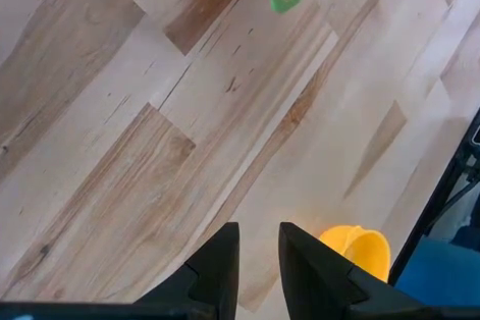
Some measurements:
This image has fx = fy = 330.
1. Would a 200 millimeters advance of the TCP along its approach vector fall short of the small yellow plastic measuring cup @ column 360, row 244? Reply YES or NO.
NO
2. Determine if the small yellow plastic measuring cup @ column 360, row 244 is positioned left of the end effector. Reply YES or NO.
NO
